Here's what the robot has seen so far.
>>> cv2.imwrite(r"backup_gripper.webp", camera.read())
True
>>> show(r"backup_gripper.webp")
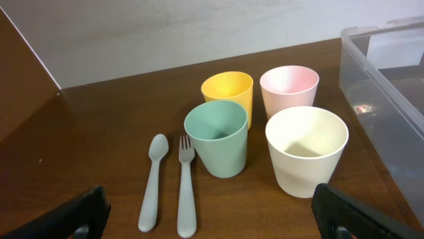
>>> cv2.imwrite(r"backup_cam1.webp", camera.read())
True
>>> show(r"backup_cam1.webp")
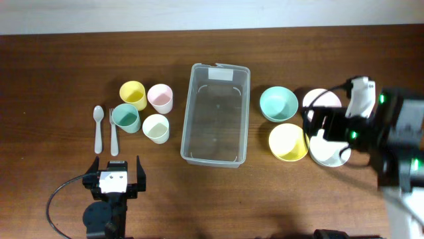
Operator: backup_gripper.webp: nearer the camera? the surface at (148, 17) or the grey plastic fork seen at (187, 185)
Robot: The grey plastic fork seen at (187, 185), I think.
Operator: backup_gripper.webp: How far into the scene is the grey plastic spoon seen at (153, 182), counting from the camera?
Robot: Estimated at 12.0 inches.
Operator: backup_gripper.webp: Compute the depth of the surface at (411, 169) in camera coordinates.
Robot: Looks like 7.9 inches.
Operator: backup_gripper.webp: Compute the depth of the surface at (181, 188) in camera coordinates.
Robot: 11.3 inches or so.
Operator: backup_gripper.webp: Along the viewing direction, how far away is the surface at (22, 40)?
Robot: Its depth is about 23.5 inches.
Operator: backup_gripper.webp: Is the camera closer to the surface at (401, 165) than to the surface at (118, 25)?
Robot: Yes
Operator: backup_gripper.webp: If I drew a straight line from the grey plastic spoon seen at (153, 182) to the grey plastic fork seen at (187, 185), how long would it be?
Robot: It comes to 2.0 inches.
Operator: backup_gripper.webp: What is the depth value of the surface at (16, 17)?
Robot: The camera is 22.5 inches from the surface at (16, 17).
